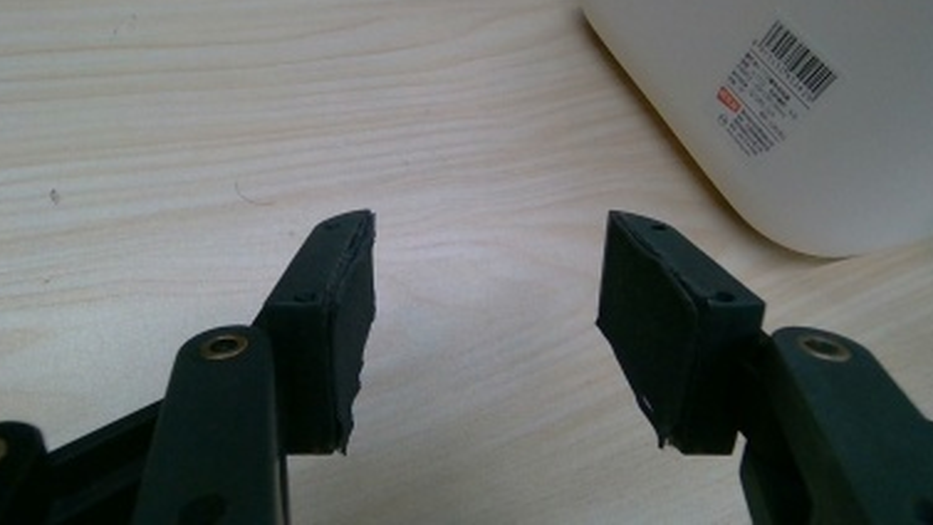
- Could a parallel gripper set to 0.06 meters close around the sticker? (Y/N)
- Y.
- In three-dimensional space, how far apart are the sticker @ [778, 80] and the barcode label @ [778, 43] in m?
- 0.010 meters.
